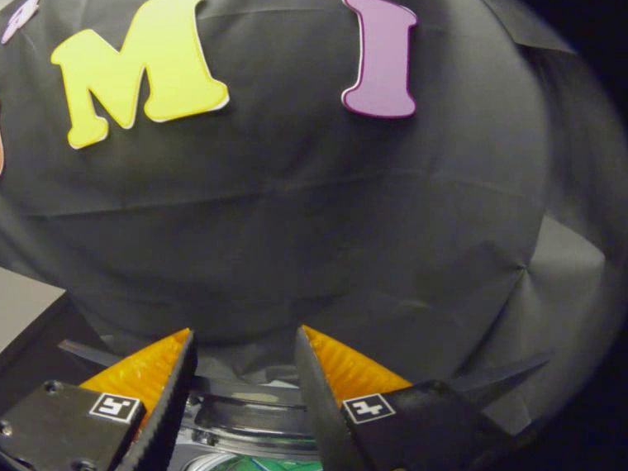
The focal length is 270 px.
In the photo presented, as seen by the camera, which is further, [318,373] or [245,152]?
[245,152]

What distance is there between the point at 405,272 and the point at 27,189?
1.039 m

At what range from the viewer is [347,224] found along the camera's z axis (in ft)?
1.745

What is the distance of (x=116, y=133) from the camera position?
36.0cm

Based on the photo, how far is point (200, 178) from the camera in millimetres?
442

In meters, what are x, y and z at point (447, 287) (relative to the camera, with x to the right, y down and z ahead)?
(0.326, 0.139, 0.565)

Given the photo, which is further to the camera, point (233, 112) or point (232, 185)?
point (232, 185)

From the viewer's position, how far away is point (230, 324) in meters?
0.713

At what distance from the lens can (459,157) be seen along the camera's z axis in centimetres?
43.3

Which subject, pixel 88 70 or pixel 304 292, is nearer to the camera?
pixel 88 70

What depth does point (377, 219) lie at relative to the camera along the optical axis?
52.9 centimetres

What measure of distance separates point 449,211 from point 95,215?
30.80 inches

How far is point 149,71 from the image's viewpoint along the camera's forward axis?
29.8 cm

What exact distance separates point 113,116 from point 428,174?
60.7 centimetres

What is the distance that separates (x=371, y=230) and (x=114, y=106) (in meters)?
0.578

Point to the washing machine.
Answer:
(245, 417)

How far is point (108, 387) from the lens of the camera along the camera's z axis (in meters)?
0.062

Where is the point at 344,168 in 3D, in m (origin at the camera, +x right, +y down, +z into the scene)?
(0.058, -0.135, 0.466)
